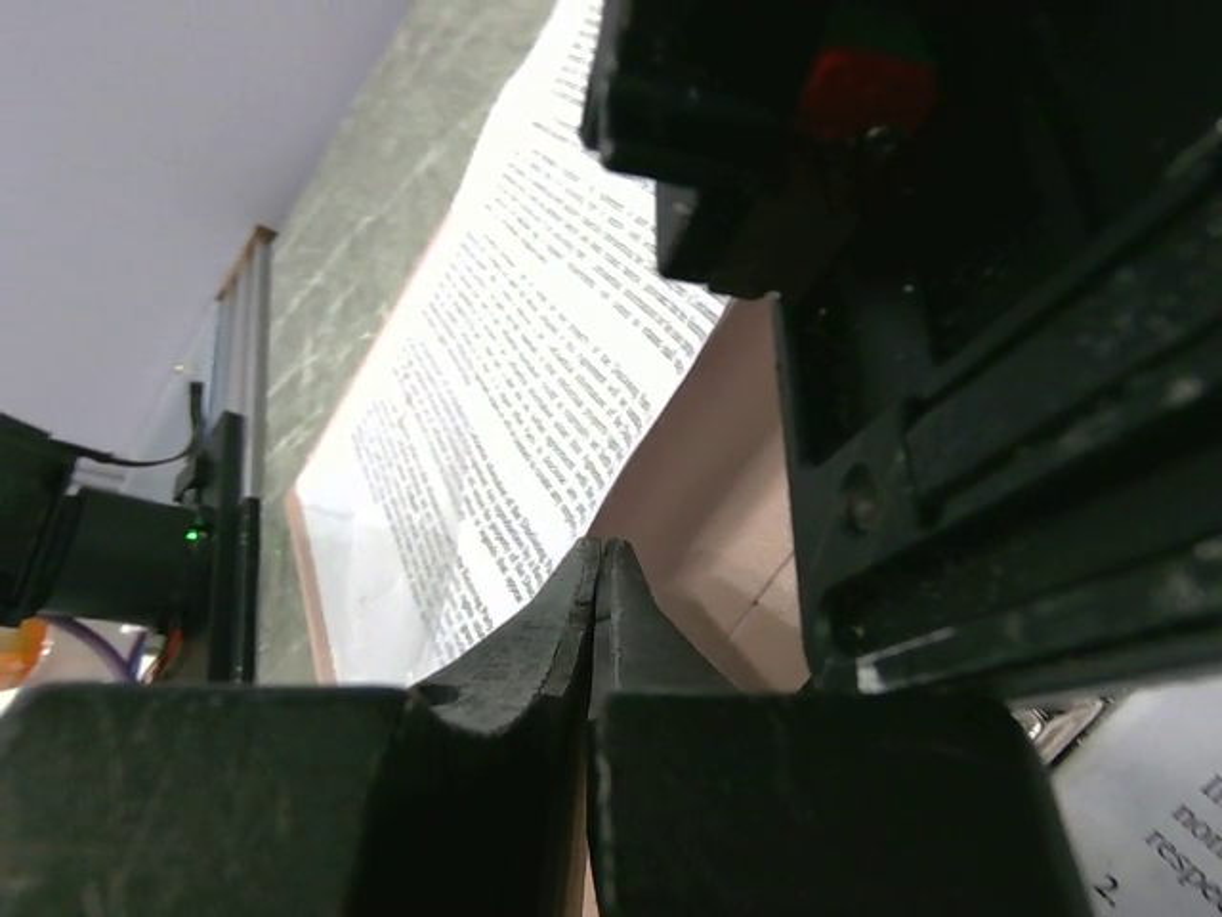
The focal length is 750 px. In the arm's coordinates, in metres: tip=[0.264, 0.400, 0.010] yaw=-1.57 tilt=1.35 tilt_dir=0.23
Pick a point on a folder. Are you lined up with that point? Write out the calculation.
Folder: pixel (707, 497)
Going straight down, the gripper lands at: (654, 560)
Error right in the picture ~ 0.014 m
Error up in the picture ~ 0.011 m
Picture right, in the arm's axes = (cos(yaw), sin(yaw)) = (cos(-1.57), sin(-1.57)) = (0.001, -1.000)
Picture up, in the arm's axes = (-sin(yaw), cos(yaw)) = (1.000, 0.001)
Move = error right * picture right + error up * picture up = 0.014 * (0.001, -1.000) + 0.011 * (1.000, 0.001) = (0.011, -0.014) m
New position = tip + move = (0.264, 0.400) + (0.011, -0.014) = (0.275, 0.386) m
Length of the move = sqrt(0.011**2 + (-0.014)**2) = 0.018 m
Lined up (within 0.02 m)? 0.018 < 0.02, so yes
